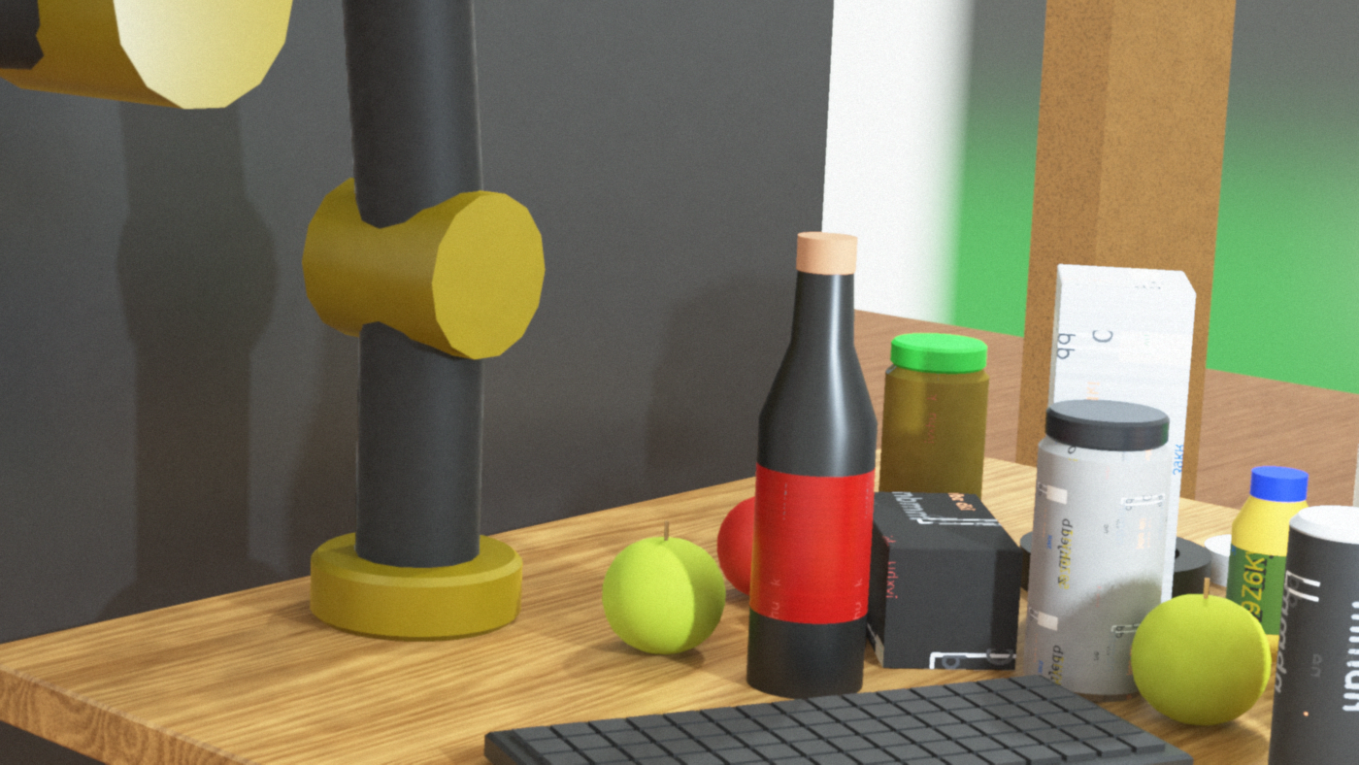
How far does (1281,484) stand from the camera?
137.2 cm

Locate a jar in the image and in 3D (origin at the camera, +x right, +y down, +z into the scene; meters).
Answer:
[1096, 543], at (0.209, 0.080, 1.277)

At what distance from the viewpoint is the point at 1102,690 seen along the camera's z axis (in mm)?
1291

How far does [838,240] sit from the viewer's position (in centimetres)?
125.3

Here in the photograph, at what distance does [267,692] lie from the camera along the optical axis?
1257 mm

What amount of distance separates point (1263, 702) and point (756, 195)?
70.0 cm

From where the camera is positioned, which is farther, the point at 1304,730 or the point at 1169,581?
the point at 1169,581

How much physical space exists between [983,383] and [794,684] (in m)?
0.299

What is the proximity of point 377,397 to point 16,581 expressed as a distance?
0.839 ft

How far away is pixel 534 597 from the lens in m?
1.446

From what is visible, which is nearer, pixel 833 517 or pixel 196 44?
pixel 196 44

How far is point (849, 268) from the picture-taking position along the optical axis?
1260 mm

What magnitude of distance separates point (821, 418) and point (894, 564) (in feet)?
0.372

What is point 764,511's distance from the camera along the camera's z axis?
4.191 ft

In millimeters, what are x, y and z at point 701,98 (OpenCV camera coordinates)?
(16, -204, 1828)

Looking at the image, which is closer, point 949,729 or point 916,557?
point 949,729

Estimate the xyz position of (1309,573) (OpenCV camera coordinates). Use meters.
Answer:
(0.278, 0.084, 1.125)

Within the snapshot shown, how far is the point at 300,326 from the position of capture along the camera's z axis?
5.169 ft
